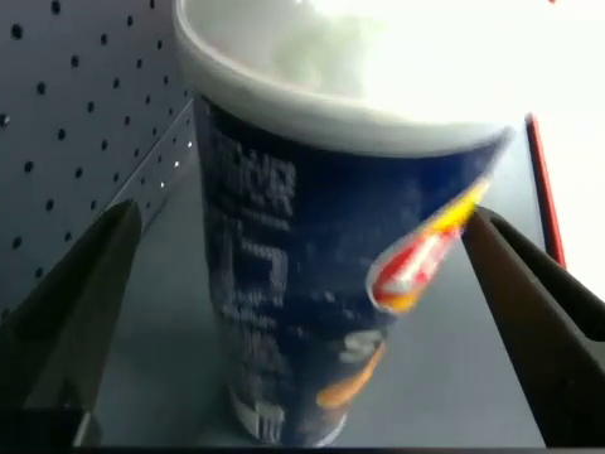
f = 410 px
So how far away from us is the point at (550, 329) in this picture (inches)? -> 3.5 inches
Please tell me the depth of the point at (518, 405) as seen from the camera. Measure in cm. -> 23.6 centimetres
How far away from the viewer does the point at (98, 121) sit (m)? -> 0.234 metres
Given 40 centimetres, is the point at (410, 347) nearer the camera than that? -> Yep
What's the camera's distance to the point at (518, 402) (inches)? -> 9.3 inches
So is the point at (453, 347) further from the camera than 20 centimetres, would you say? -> Yep
